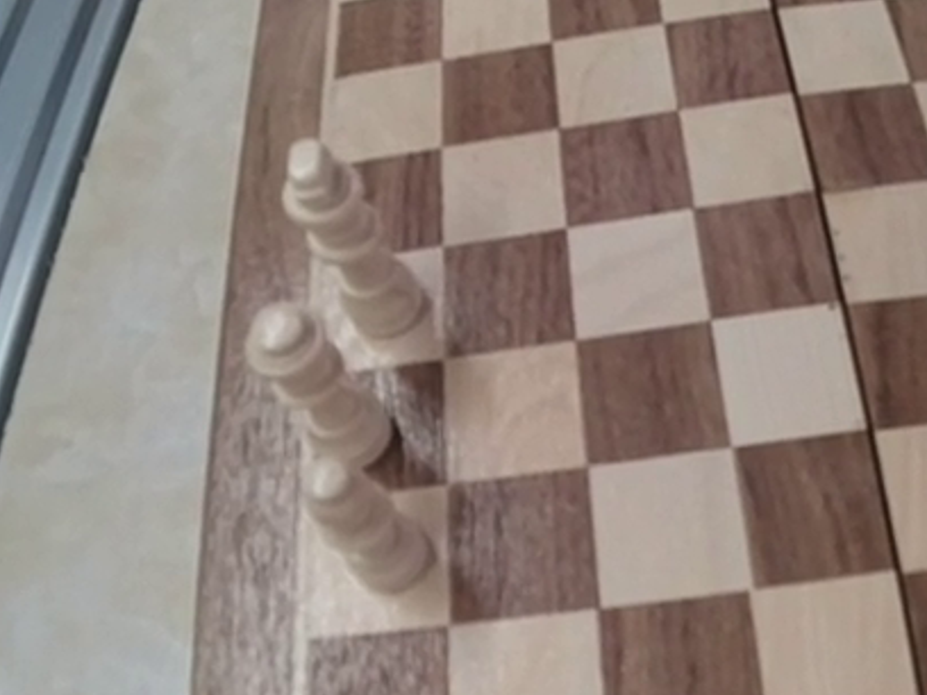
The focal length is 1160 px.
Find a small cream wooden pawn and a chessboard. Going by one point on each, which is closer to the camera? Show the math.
Small cream wooden pawn: at (380, 294), depth ≈ 25.1 cm
Chessboard: at (830, 593), depth ≈ 21.6 cm
Compare the depths: 21.6 < 25.1
Answer: chessboard
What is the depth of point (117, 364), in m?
0.301
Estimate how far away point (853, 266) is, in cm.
25.1
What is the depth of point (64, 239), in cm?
32.7
